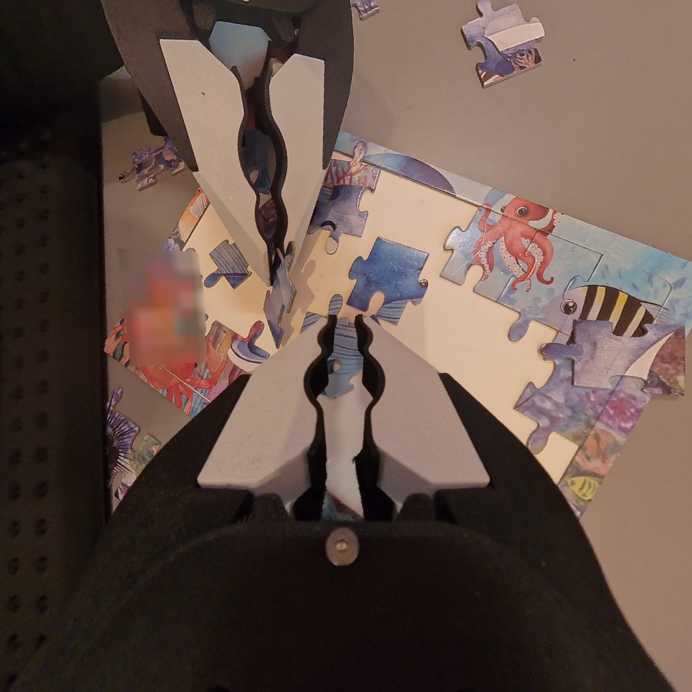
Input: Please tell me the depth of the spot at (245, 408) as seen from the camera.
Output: about 8.1 cm
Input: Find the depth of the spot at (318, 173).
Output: about 14.6 cm
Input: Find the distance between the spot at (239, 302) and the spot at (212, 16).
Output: about 13.1 cm
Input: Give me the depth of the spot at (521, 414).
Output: about 15.3 cm
